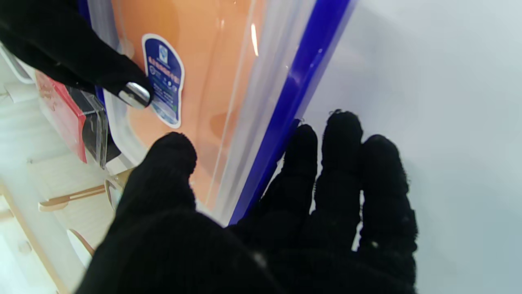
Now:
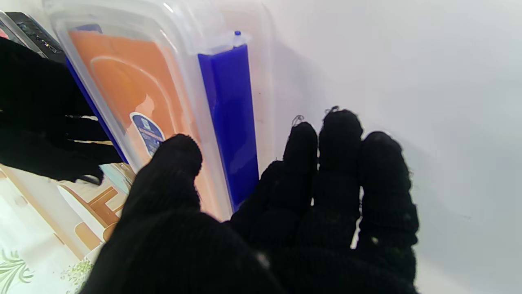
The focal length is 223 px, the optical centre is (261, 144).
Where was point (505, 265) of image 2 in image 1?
out of view
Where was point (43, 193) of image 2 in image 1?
[53, 237]
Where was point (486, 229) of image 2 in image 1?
out of view
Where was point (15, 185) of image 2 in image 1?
[25, 225]
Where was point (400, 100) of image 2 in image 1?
out of view
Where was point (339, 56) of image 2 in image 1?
[512, 165]
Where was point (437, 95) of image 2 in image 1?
out of view
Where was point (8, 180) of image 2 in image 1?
[19, 219]
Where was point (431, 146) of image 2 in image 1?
out of view
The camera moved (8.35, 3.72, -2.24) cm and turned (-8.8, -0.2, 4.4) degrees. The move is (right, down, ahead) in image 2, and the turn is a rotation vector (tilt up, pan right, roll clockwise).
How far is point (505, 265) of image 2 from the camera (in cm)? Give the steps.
Match in image 1: out of view, so can't triangulate
Depth by eye ≈ 14.9 cm
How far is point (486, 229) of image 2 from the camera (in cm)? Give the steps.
Match in image 1: out of view, so can't triangulate
Depth by eye ≈ 14.3 cm
